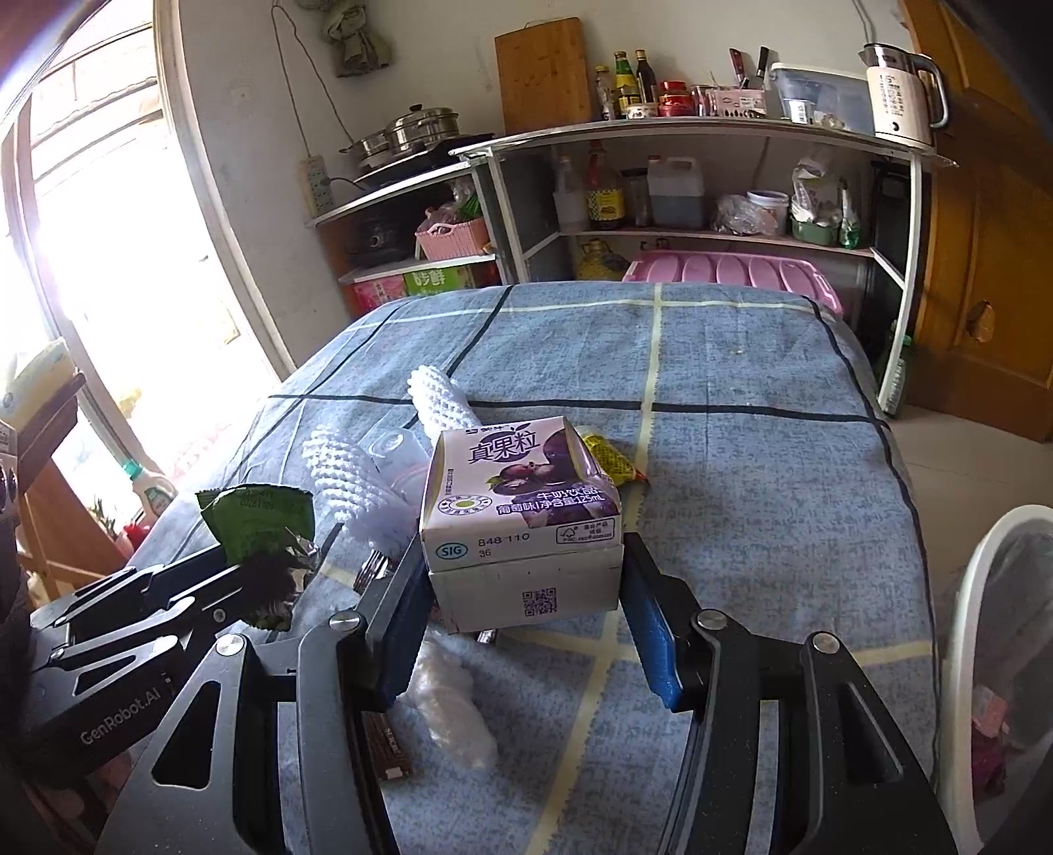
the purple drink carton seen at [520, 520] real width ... 0.050 meters
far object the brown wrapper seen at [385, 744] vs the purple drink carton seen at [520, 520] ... The brown wrapper
